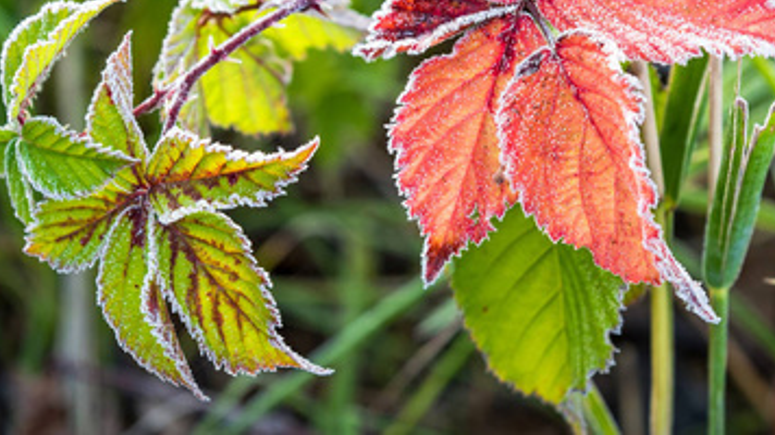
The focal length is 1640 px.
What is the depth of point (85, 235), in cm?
31.1
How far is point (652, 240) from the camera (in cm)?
29.4
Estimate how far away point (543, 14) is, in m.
0.313
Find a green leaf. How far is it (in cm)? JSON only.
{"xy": [741, 190], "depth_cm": 35.4}
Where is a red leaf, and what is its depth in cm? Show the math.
Location: (586, 162)
Edges: (536, 53), (708, 318)
Span in pixels = √((708 - 536)² + (318 - 53)²) = 316 px
Physical span ≈ 5.8 cm
Depth = focal length · physical span / span in pixels = 1640 · 5.8 / 316 = 30.1 cm
